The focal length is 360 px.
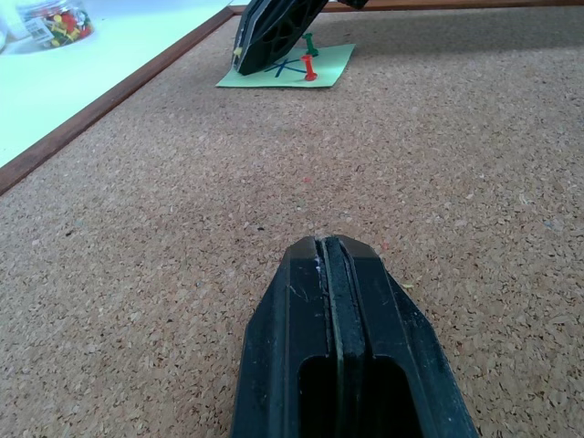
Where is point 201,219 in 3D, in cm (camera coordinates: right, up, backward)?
(-3.4, 0.1, -13.6)

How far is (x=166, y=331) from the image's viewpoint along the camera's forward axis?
105mm

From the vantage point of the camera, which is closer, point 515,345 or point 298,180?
point 515,345

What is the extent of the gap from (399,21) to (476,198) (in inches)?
7.05

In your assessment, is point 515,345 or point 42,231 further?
point 42,231

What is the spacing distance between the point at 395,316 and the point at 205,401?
0.055 meters

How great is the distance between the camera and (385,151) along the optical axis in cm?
14.9

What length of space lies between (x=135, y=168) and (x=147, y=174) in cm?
1.0

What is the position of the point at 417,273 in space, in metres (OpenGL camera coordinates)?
(0.037, -0.015, -0.107)

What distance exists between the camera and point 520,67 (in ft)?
0.586

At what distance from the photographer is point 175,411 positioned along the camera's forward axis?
0.089m

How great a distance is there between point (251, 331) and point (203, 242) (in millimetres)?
66

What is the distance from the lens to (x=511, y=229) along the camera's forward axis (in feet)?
0.370

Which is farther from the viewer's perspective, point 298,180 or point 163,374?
point 298,180

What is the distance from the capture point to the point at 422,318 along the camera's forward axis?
6.7cm

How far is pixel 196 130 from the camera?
18.1 cm

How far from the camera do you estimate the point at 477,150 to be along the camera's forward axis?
141mm
